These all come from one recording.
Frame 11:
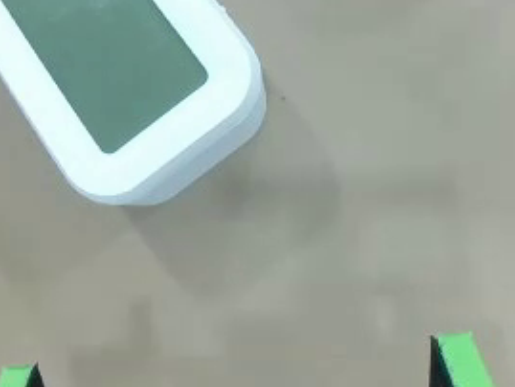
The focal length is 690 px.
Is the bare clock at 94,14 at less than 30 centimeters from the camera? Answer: Yes.
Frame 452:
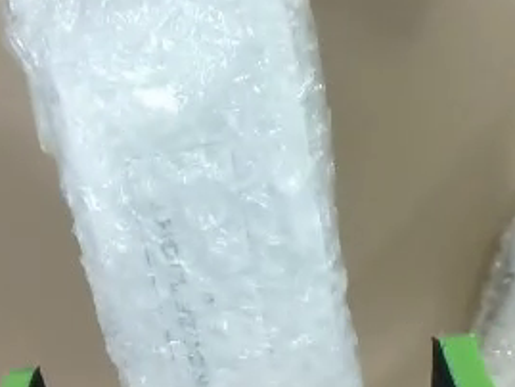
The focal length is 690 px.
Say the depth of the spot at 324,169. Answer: 14 centimeters.
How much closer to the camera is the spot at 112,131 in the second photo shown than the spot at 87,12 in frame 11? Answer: 8 centimeters.
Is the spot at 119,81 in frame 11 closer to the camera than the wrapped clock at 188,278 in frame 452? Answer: No.
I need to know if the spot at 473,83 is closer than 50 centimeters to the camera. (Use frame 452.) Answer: Yes.
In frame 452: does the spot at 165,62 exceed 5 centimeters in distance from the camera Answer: Yes.
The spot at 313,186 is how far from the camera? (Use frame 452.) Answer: 13 centimeters.
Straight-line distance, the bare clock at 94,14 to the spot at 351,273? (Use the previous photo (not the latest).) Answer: 12 centimeters.
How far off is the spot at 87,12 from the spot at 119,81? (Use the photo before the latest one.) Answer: 3 centimeters.
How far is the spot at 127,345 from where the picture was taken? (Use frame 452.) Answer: 14 centimeters.
